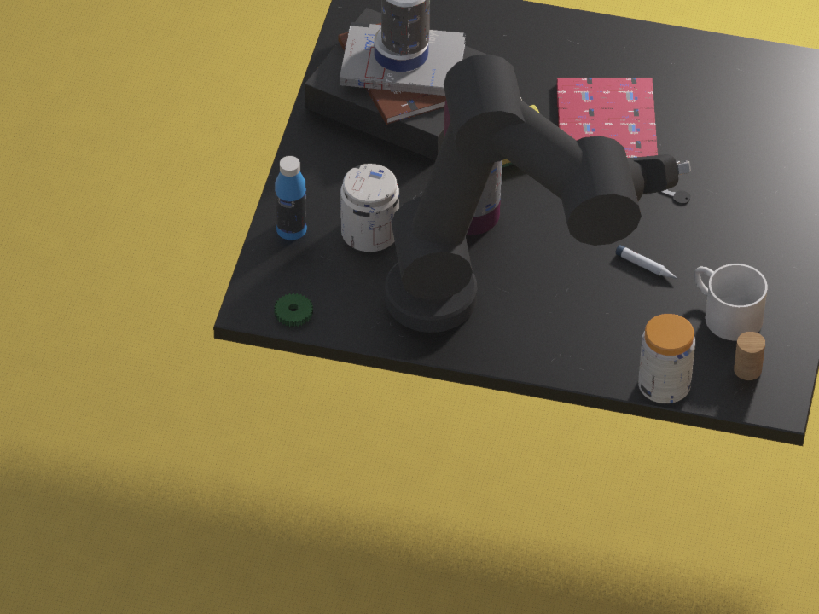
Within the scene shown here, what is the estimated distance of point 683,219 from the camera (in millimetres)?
5253

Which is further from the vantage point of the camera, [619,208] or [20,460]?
[20,460]

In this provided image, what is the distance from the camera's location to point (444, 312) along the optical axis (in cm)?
507.7

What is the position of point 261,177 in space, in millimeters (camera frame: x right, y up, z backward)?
(-271, 237, -6285)

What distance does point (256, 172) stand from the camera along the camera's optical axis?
6.294 meters

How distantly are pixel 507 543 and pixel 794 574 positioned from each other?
48.0 cm

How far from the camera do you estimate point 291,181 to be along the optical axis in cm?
513.2

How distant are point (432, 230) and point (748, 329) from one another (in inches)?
19.70

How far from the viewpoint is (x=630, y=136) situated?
5349 mm

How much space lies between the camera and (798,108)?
17.756ft

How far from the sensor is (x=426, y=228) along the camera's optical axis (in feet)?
16.351

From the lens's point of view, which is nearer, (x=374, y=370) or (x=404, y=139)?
(x=404, y=139)

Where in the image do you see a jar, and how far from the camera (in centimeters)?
(368, 207), 512.8 centimeters

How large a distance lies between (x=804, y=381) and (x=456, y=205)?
0.582m

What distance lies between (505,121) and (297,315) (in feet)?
1.675

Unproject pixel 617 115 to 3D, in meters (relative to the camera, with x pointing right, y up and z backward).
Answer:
(0.325, 0.300, -5.378)

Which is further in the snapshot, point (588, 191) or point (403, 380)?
point (403, 380)

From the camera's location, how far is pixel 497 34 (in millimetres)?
5518

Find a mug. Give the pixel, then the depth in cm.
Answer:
(734, 299), 513.9 cm
